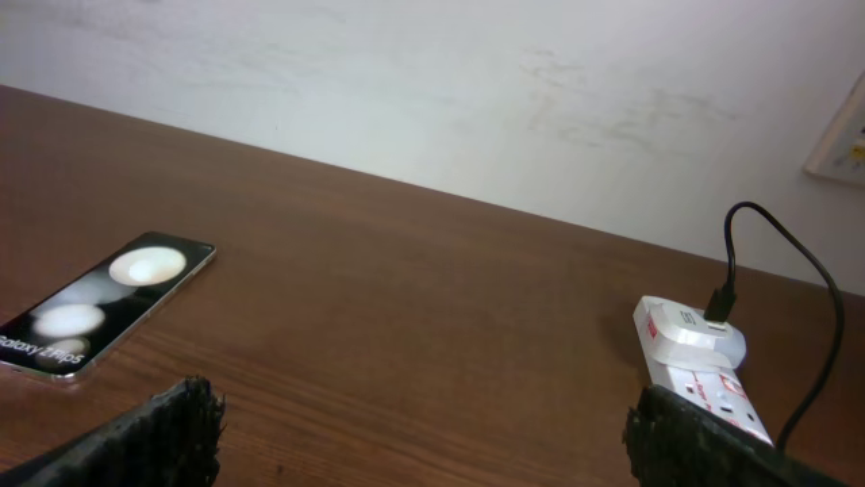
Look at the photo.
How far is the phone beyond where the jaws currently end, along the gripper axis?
About 0.163m.

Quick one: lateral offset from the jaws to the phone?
Left: 0.247m.

